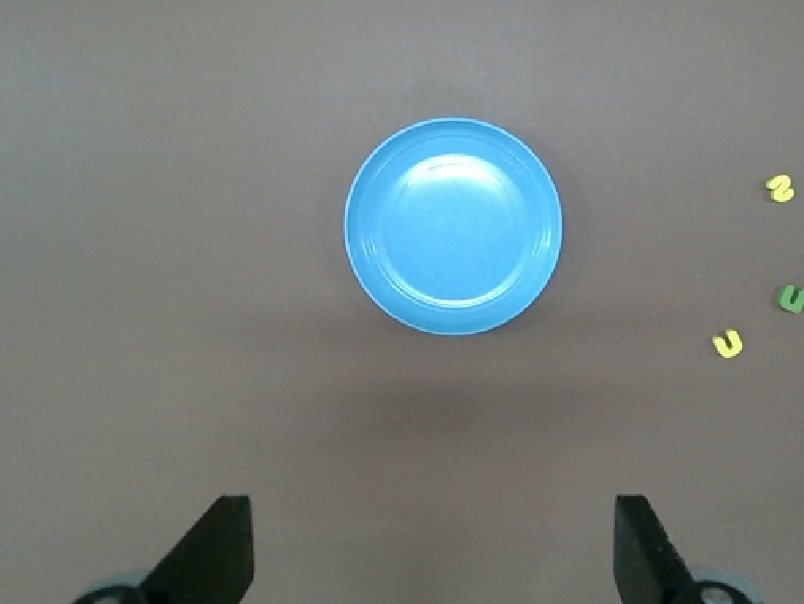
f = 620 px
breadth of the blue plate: 19.6 cm.
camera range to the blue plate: 57.4 cm.
